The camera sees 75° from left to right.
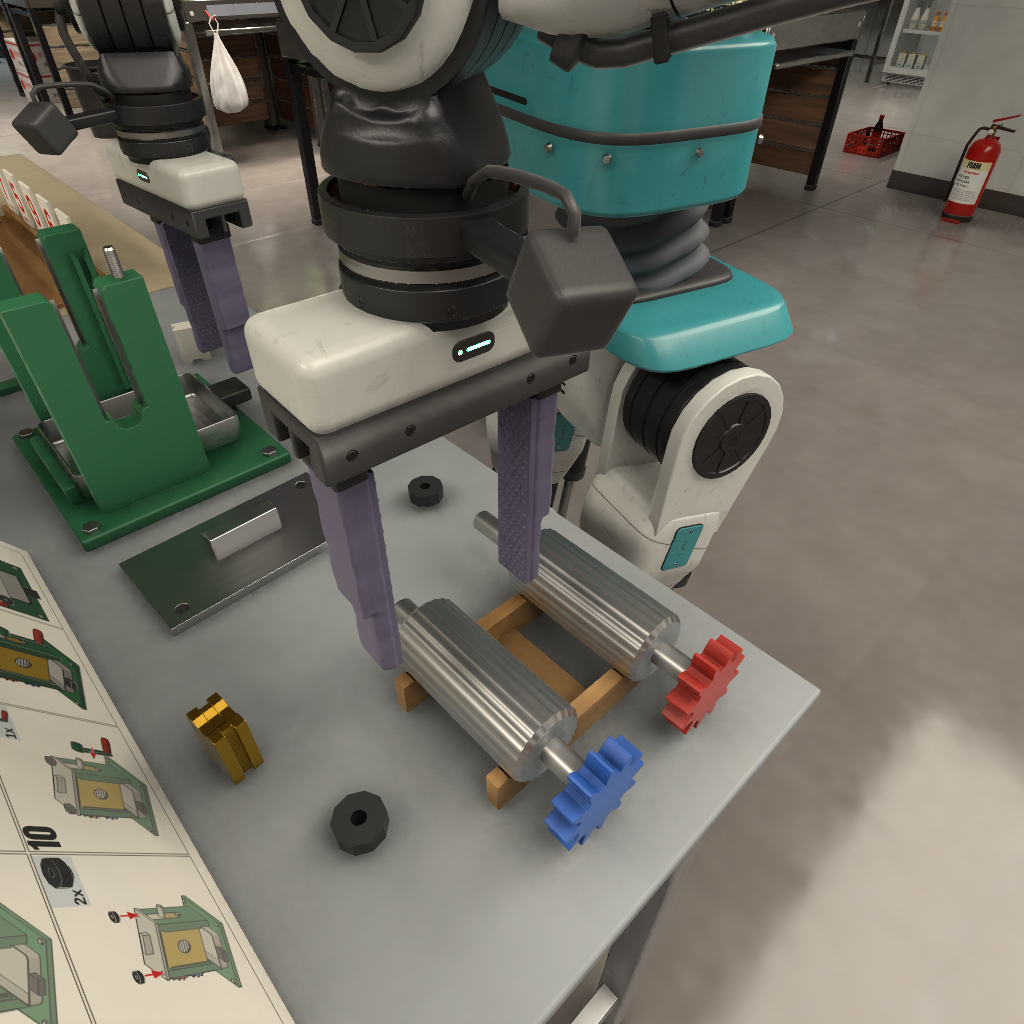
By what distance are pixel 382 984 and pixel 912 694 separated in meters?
1.360

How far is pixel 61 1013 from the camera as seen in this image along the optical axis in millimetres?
226

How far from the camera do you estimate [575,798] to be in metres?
0.329

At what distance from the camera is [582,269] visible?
0.535 feet

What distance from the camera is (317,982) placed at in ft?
1.029

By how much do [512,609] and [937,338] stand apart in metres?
2.755

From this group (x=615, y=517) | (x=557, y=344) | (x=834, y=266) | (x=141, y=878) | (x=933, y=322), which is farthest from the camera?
(x=834, y=266)

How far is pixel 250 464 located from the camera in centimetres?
59.8

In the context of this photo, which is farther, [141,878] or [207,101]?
[207,101]

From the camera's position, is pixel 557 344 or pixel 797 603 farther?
pixel 797 603

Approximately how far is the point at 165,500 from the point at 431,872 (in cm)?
37.8

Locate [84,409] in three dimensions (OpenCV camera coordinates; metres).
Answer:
(-0.315, -0.075, 0.494)

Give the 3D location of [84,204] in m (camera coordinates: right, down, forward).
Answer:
(-0.761, -0.547, 1.195)

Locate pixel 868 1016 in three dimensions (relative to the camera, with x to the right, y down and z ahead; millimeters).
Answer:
(503, 712, 947)

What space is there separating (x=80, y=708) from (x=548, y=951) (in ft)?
0.959

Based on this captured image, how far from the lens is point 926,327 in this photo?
8.628 feet

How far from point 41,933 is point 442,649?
208 mm

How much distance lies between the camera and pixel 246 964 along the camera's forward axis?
1.008 ft

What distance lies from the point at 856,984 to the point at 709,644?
0.934m

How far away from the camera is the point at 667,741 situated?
1.343ft

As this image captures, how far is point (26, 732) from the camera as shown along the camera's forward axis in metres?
0.336

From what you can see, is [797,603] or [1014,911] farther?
[797,603]

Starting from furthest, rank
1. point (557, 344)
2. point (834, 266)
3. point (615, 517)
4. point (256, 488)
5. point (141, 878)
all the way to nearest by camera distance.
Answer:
point (834, 266)
point (615, 517)
point (256, 488)
point (141, 878)
point (557, 344)
